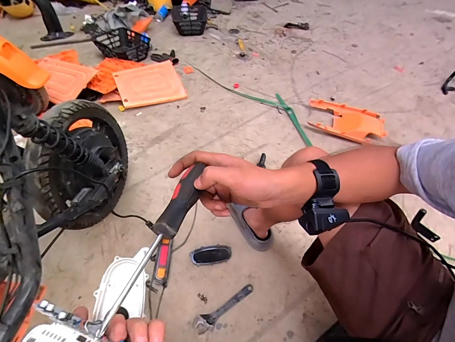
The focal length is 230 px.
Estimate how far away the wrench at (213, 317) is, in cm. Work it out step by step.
Edges: (193, 326), (253, 288)
Real size across the view ≈ 20.6 cm
Size in the image = √((253 - 193)² + (326 - 288)²) = 71 px
Distance from the camera = focal length × real size / size in the image = 230 × 20.6 / 71 = 66.7 cm
